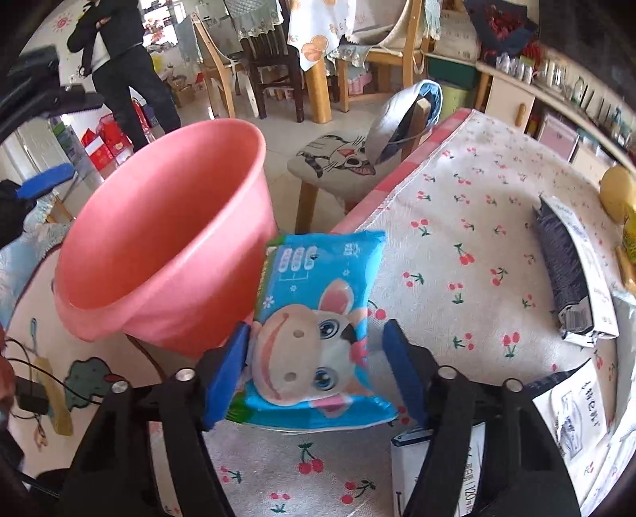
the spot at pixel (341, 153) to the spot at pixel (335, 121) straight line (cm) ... 85.0
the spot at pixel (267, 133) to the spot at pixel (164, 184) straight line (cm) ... 118.7
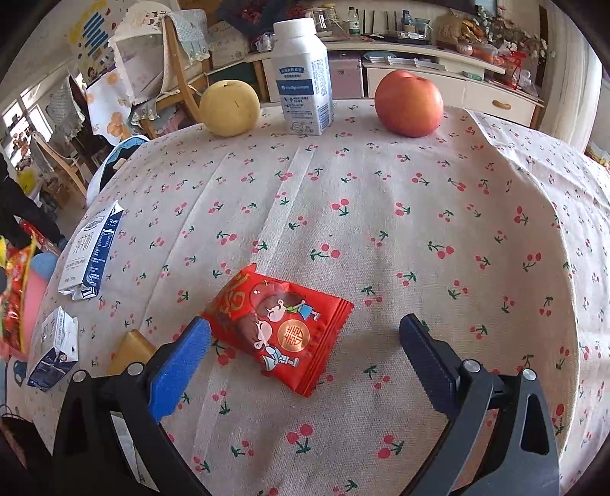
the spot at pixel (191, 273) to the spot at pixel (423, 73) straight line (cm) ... 133.0
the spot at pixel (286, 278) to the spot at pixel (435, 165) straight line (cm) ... 16.6
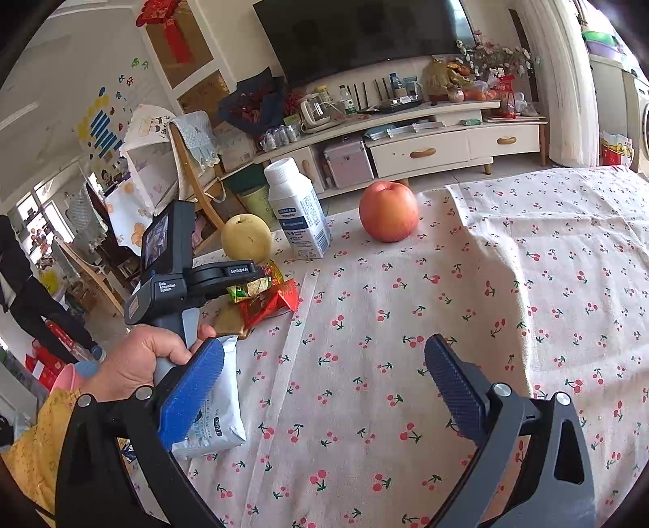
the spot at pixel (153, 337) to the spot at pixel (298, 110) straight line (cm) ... 148.7
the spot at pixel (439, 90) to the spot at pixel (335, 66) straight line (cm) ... 61.6
